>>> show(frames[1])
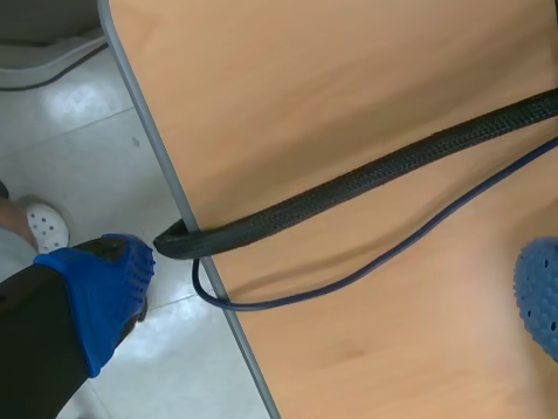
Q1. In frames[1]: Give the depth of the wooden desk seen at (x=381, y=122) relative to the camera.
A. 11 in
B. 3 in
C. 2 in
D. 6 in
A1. A

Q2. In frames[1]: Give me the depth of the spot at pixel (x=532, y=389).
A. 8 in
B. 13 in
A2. B

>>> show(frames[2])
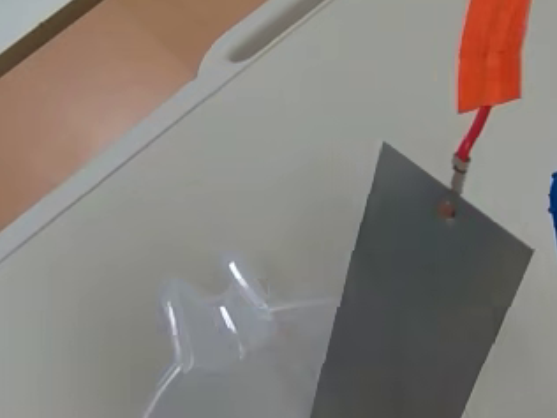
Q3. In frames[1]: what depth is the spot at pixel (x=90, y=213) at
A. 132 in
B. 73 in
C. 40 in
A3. C

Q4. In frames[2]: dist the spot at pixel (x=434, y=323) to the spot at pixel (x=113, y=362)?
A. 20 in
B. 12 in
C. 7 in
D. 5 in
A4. C

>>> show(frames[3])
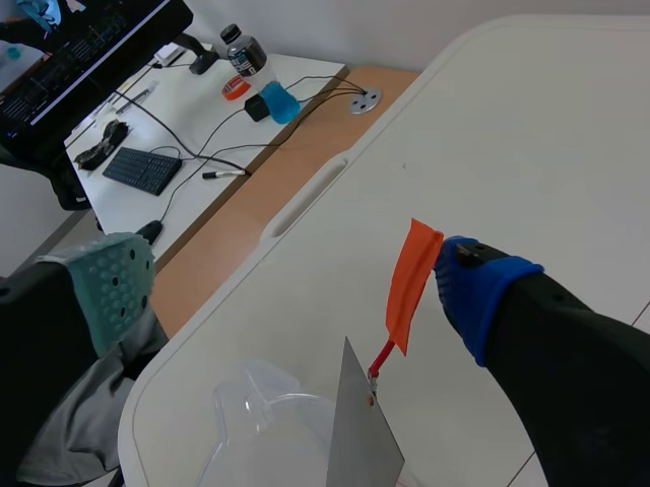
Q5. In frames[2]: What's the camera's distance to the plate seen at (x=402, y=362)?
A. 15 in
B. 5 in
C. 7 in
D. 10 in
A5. C

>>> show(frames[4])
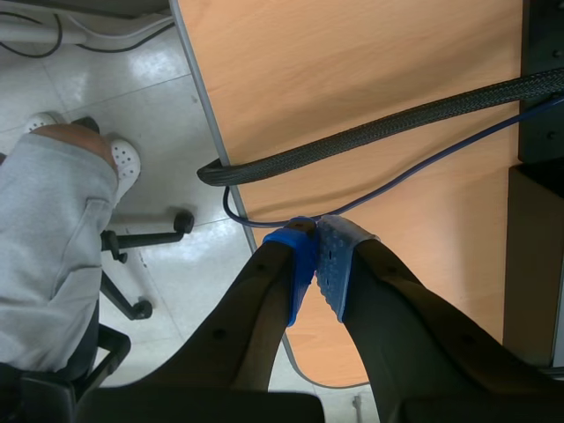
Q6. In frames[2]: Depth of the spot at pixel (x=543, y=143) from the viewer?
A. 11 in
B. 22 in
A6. A

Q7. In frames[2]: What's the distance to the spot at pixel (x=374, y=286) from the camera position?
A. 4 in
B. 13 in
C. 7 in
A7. C

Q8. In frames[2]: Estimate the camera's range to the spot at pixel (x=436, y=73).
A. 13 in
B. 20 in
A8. A

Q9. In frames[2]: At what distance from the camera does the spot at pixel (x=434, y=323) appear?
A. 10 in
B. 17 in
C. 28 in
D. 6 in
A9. D

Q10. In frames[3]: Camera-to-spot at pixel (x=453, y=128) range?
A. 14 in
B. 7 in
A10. A

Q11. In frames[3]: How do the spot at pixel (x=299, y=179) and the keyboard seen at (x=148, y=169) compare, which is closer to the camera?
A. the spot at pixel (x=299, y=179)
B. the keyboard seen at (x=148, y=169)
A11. A

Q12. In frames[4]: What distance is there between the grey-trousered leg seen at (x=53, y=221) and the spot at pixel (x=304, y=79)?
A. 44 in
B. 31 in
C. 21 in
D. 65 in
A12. C

